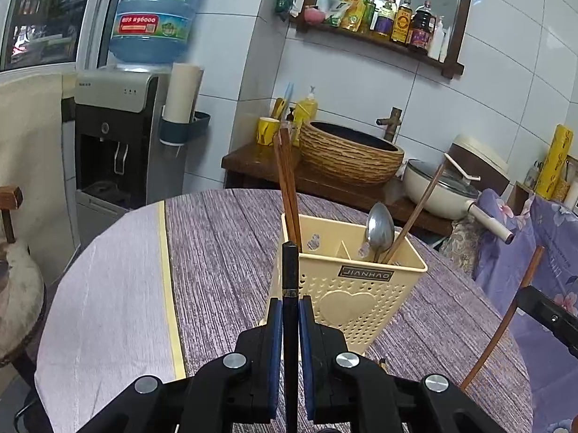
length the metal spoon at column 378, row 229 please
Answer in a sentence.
Tip to tip, the metal spoon at column 378, row 229 measures about 5.9 cm.

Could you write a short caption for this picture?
A cream utensil basket stands on a round table in a tiled room with a water dispenser.

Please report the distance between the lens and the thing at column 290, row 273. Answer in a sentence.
The range from the camera to the thing at column 290, row 273 is 11.6 cm.

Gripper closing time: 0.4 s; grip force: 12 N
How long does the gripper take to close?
The gripper takes 0.4 s to close.

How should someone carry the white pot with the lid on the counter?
By its handle, keeping it level.

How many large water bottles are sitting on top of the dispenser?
There is one large water bottle on the dispenser.

